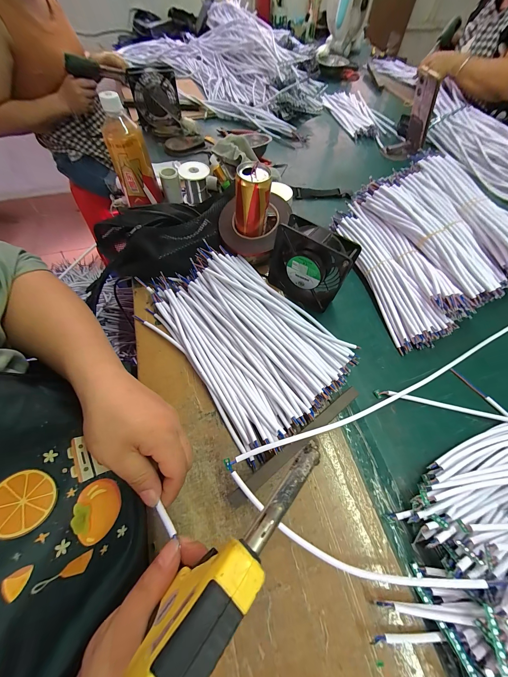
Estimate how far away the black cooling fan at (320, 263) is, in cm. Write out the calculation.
Opposite edges: (277, 230), (352, 267)
Actual size: about 13.7 cm
Apparent size = sqrt((352 - 277)^2 + (267 - 230)^2) = 84 px
Focal length: about 240 px
Distance from the camera = focal length * actual size / apparent size = 240 * 13.7 / 84 = 39.1 cm
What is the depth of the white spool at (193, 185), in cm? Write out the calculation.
Opposite edges: (193, 161), (193, 205)
Actual size: about 9.8 cm
Apparent size = 205 - 161 = 44 px
Distance from the camera = focal length * actual size / apparent size = 240 * 9.8 / 44 = 53.5 cm
